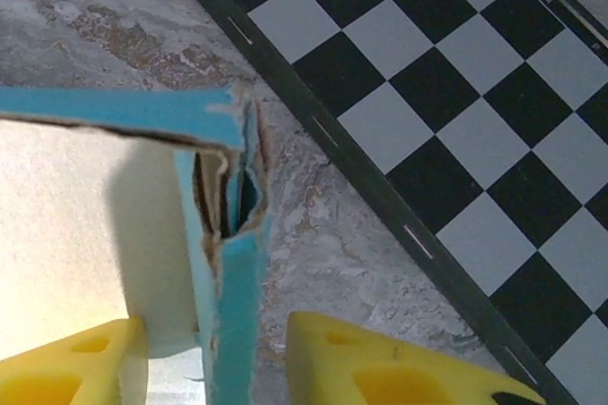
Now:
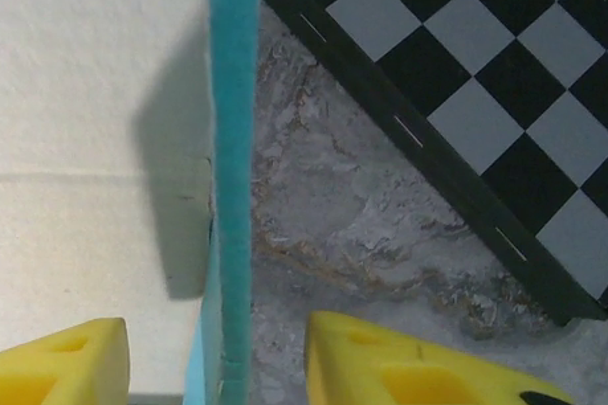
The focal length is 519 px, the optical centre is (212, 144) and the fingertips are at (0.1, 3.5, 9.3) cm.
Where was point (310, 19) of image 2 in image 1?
[323, 124]
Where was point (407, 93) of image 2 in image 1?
[416, 208]
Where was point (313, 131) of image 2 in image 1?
[322, 233]
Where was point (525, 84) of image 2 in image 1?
[539, 199]
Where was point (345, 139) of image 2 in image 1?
[354, 242]
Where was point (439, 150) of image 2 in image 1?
[447, 266]
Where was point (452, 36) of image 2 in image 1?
[465, 147]
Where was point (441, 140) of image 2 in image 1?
[450, 258]
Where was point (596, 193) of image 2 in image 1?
out of view
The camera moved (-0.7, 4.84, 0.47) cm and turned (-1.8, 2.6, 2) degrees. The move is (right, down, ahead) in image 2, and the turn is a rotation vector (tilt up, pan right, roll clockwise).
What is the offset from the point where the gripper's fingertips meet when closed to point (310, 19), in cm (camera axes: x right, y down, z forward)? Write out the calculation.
Same point in image 1: (323, 124)
Lens distortion: small
Without the rotation = (323, 124) rotated by (1.8, -2.6, -2) degrees = (298, 104)
Shift in y = 104 - 19 = 85 px
Pixels from centre = 104 - 144 = -40 px
Depth = (focal length * move down - pixels from centre * move ahead) / shift = (519 * 4.84 - (-40) * 0.47) / 85 = (2511.96 - (-18.8)) / 85 = 2530.76 / 85 = 29.8 cm
Right of the camera = (x - centre x) * depth / focal length = (310 - 212) * 29.8 / 519 = 5.6 cm
Down from the camera = (y - centre y) * depth / focal length = (19 - 144) * 29.8 / 519 = -7.2 cm
From the fingertips = (right, down, depth) - fingertips = (5.6, -7.2, 29.8) - (0.1, 3.5, 9.3) = (5.5, -10.7, 20.5) cm
Between the fingers? no
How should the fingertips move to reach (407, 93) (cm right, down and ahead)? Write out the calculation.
Same point in image 1: (416, 208)
Lens distortion: small
Without the rotation = (416, 208) rotated by (1.8, -2.6, -2) degrees = (390, 184)
Shift in y = 184 - 93 = 91 px
Pixels from centre = 184 - 144 = 40 px
Depth = (focal length * move down - pixels from centre * move ahead) / shift = (519 * 4.84 - 40 * 0.47) / 91 = (2511.96 - 18.8) / 91 = 2493.16 / 91 = 27.4 cm
Right of the camera = (x - centre x) * depth / focal length = (407 - 212) * 27.4 / 519 = 10.3 cm
Down from the camera = (y - centre y) * depth / focal length = (93 - 144) * 27.4 / 519 = -2.7 cm
From the fingertips = (right, down, depth) - fingertips = (10.3, -2.7, 27.4) - (0.1, 3.5, 9.3) = (10.2, -6.2, 18.1) cm
Between the fingers? no
